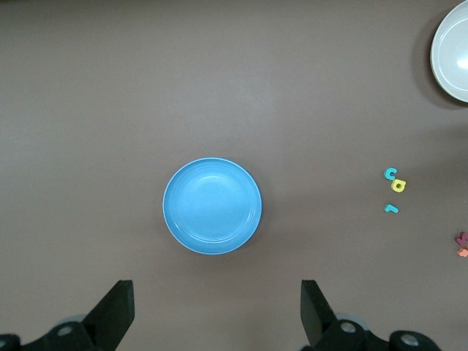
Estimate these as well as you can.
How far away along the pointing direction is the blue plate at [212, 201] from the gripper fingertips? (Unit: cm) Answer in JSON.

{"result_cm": 41.8}

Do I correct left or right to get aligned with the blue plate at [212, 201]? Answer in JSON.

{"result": "left"}

